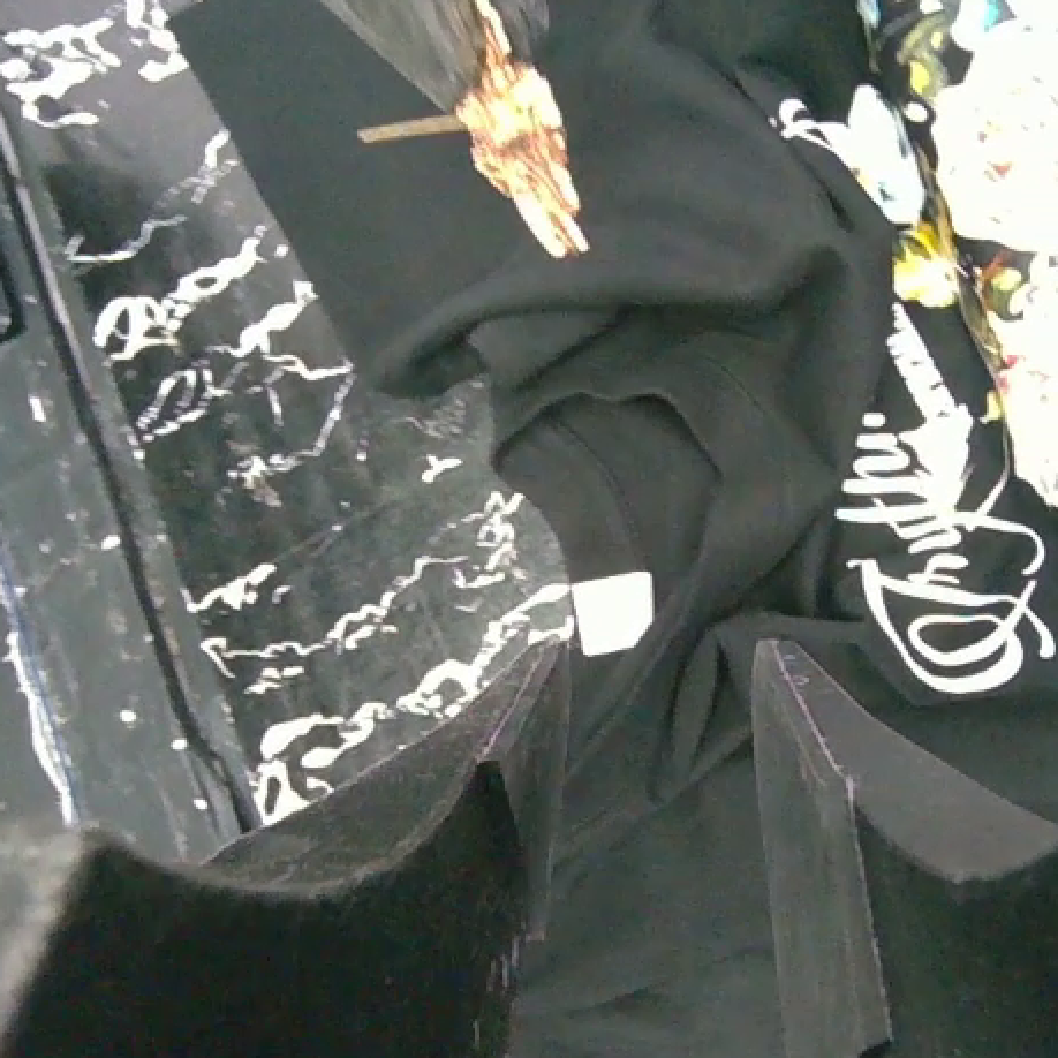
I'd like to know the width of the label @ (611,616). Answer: 2.8 cm
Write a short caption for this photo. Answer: Gripper above rumpled black printed fabric
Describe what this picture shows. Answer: Two dark gripper fingers reach over a rumpled black piece of fabric with white script and a floral print, which lies on a black surface with white marble-like veins.
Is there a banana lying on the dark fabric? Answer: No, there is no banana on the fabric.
